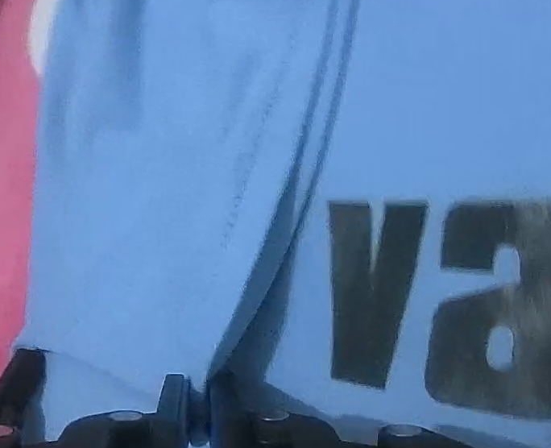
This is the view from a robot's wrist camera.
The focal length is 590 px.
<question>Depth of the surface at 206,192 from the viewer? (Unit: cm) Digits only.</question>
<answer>15.5</answer>
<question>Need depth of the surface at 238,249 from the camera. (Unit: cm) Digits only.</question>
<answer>14.7</answer>
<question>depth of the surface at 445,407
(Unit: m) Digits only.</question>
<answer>0.116</answer>
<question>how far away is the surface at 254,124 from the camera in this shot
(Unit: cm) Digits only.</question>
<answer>15.0</answer>
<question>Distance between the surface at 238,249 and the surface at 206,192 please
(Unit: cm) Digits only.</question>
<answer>1.9</answer>
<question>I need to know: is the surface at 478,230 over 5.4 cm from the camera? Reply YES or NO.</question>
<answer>YES</answer>
